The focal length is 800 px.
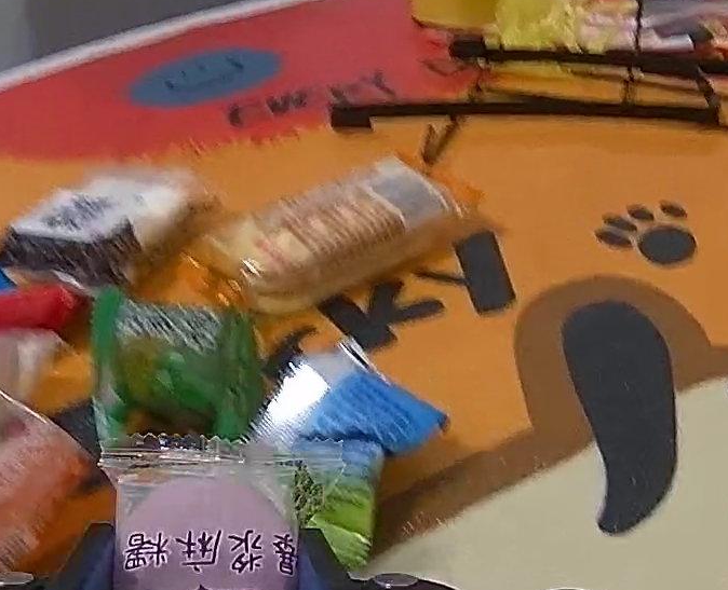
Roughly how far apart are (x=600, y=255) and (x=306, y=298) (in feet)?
0.375

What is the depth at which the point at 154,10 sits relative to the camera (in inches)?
76.43

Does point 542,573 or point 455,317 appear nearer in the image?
point 542,573

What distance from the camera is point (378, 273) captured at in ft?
0.966

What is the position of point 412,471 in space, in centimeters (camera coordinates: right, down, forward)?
(1.4, 4.9, 22.3)

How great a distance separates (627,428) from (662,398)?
0.019 meters

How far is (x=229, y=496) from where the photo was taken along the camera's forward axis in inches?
5.33

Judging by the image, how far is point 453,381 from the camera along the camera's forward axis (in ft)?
0.826

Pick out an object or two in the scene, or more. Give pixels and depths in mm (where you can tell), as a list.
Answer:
- green packet [177, 358]: 221 mm
- clear wrapper [204, 558]

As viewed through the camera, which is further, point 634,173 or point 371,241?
point 634,173

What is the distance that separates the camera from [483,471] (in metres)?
0.222

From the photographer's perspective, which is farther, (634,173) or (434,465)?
(634,173)

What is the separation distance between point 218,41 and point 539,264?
0.331m

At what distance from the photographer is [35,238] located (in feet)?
0.946

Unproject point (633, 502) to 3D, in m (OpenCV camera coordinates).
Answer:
(0.076, 0.055, 0.209)

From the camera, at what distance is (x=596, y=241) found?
0.308 metres

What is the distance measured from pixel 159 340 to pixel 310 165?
17.0 cm

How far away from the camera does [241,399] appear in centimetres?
23.0
